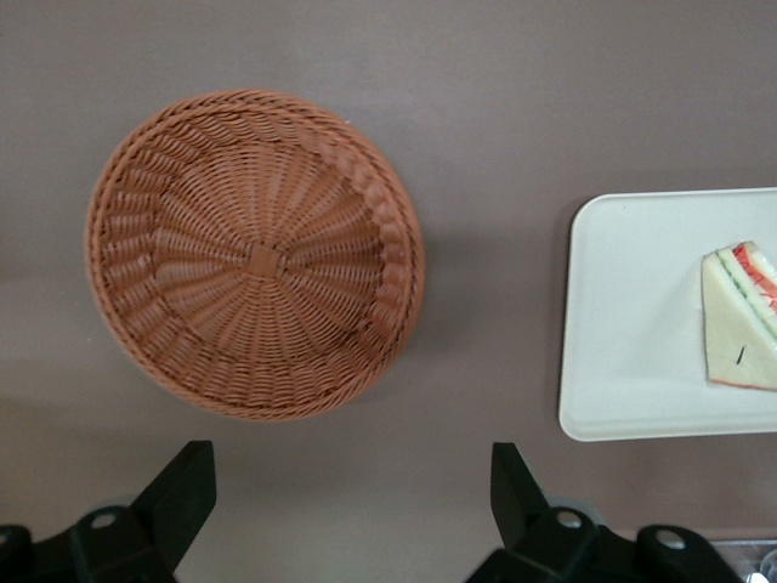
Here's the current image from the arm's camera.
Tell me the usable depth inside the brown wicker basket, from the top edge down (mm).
47
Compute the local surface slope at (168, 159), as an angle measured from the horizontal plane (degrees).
58
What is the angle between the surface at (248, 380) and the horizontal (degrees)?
51
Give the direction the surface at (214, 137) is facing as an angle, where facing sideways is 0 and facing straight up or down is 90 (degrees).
32
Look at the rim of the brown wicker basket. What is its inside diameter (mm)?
273
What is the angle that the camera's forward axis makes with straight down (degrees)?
16
